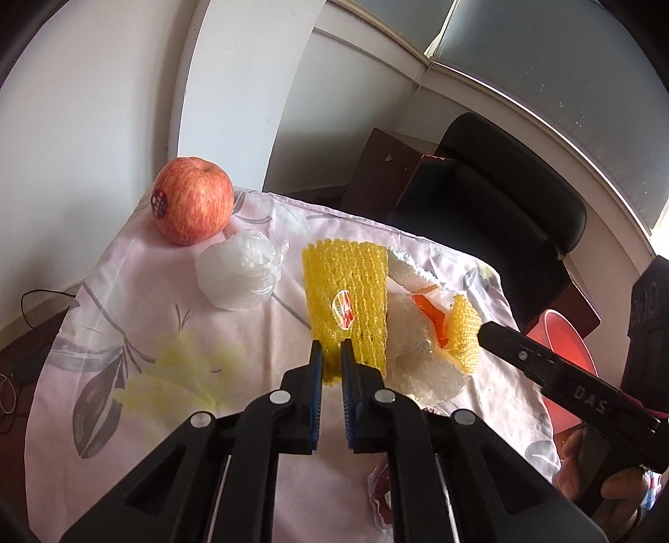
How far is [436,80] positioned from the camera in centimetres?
99.5

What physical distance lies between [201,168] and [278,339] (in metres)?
0.168

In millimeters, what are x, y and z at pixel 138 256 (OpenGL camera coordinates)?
(-172, 24, -180)

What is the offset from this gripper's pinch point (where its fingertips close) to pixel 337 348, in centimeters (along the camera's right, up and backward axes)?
(0.2, 0.5, 1.3)

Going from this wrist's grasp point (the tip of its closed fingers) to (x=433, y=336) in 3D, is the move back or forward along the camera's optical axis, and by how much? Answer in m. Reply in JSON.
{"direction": "forward", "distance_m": 0.063}

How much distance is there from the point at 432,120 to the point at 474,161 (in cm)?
44.5

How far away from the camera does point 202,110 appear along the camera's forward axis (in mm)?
403

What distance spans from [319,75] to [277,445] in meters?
1.079

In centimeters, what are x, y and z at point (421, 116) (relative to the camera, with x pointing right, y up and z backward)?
(51.0, 96.7, -119.7)

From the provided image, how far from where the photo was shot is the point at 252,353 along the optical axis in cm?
17.3

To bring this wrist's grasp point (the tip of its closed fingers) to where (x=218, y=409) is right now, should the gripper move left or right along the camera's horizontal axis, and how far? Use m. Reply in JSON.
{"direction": "left", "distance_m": 0.071}

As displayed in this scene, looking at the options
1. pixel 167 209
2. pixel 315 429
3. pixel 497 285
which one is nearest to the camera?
pixel 315 429

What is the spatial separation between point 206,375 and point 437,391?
16.6 cm

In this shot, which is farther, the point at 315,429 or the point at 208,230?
the point at 208,230

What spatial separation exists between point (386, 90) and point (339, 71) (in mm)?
375

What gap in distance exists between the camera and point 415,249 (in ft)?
1.067

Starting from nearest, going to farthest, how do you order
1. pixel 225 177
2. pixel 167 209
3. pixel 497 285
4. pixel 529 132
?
pixel 167 209, pixel 225 177, pixel 497 285, pixel 529 132

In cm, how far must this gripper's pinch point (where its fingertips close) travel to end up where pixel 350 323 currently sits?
1.8

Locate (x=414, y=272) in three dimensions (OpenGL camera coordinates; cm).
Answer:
(7.2, 1.0, -22.1)

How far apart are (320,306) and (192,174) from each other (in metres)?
0.159

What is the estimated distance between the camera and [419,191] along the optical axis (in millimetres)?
813

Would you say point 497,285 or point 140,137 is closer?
point 497,285

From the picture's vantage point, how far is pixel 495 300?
1.111 feet

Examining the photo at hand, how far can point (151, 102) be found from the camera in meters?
0.364

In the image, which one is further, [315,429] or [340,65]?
[340,65]

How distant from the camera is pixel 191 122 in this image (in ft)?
1.339

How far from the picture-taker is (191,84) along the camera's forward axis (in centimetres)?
33.8
